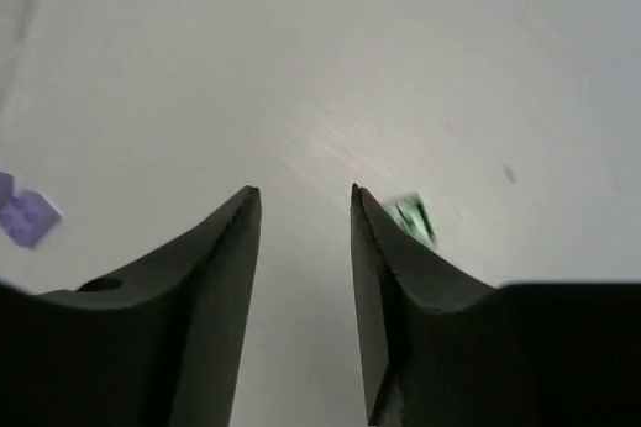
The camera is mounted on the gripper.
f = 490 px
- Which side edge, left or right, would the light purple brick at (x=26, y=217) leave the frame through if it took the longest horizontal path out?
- Right
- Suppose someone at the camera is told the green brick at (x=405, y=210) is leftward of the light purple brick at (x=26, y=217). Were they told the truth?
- No
